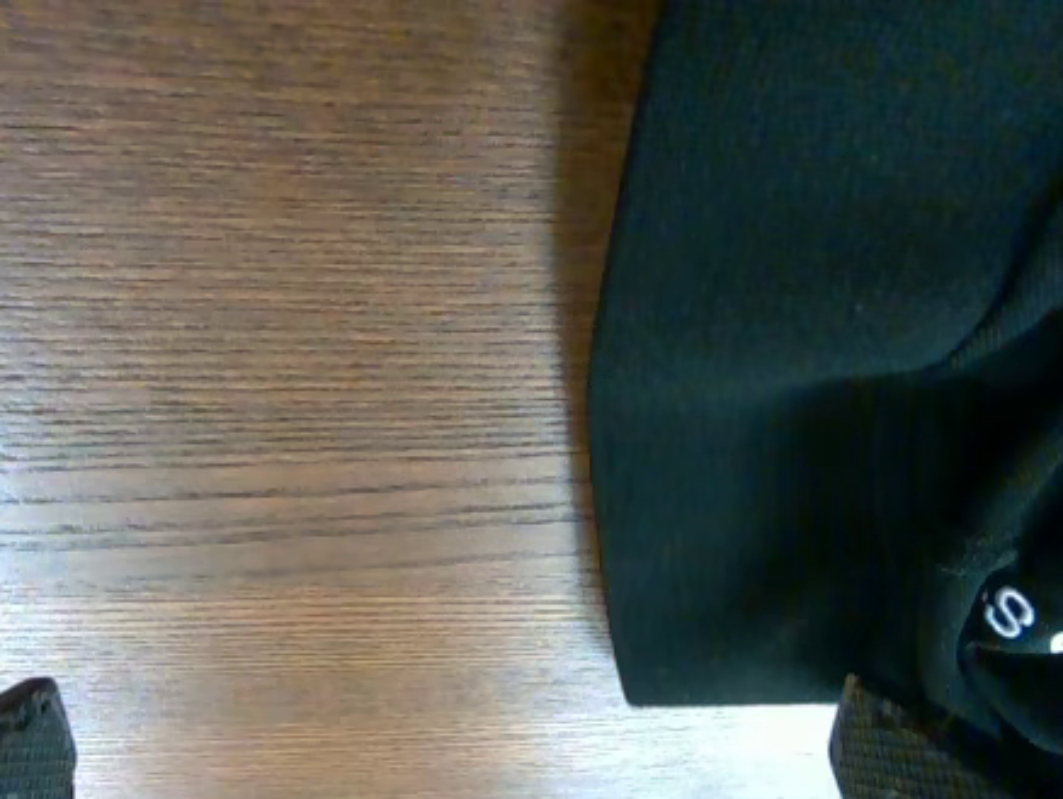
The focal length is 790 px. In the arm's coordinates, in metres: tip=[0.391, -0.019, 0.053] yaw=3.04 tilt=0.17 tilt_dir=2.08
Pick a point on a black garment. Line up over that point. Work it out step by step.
Black garment: pixel (918, 312)
Where the gripper would land: (421, 430)
Gap right in the image ≈ 0.078 m
Gap up in the image ≈ 0.029 m
Image right, in the arm's axes = (cos(yaw), sin(yaw)) = (cos(3.04), sin(3.04)) = (-0.995, 0.101)
Image up, in the arm's axes = (-sin(yaw), cos(yaw)) = (-0.101, -0.995)
Move = gap right × image right + gap up × image up = 0.078 × (-0.995, 0.101) + 0.029 × (-0.101, -0.995) = (-0.081, -0.021) m
Target = tip + move = (0.391, -0.019) + (-0.081, -0.021) = (0.310, -0.040) m
Distance to move = √((-0.081)² + (-0.021)²) = 0.084 m
Lined up already (within 0.02 m)? 0.084 ≥ 0.02, so no
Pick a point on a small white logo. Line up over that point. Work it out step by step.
Small white logo: pixel (1008, 610)
Where the gripper would land: (421, 430)
Gap right in the image ≈ 0.101 m
Gap up in the image ≈ -0.020 m
Image right, in the arm's axes = (cos(yaw), sin(yaw)) = (cos(3.04), sin(3.04)) = (-0.995, 0.101)
Image up, in the arm's axes = (-sin(yaw), cos(yaw)) = (-0.101, -0.995)
Move = gap right × image right + gap up × image up = 0.101 × (-0.995, 0.101) + (-0.020) × (-0.101, -0.995) = (-0.098, 0.030) m
Target = tip + move = (0.391, -0.019) + (-0.098, 0.030) = (0.293, 0.011) m
Distance to move = √((-0.098)² + 0.030²) = 0.102 m
Lined up already (within 0.02 m)? 0.102 ≥ 0.02, so no
